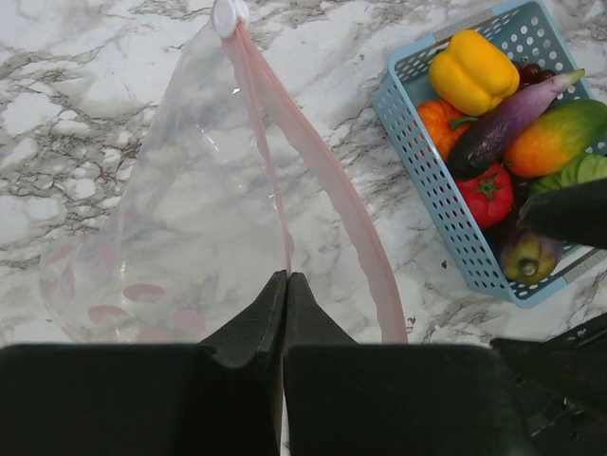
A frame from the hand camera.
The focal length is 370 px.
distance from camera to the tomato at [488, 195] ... 40 centimeters
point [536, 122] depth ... 38 centimeters
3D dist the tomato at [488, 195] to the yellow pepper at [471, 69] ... 13 centimeters
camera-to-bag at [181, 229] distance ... 41 centimeters
